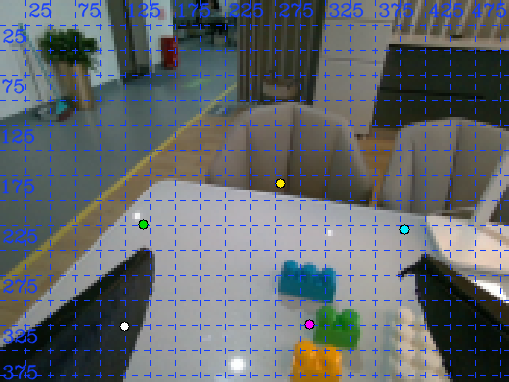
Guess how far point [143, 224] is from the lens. 72.1 cm.
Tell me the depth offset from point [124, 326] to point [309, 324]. Roughly 41.7 cm.
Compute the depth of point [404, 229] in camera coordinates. Approximately 73.9 cm.
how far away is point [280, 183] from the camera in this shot The camera is 93.2 cm from point [280, 183].
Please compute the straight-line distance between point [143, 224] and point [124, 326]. Estimated: 67.7 cm.
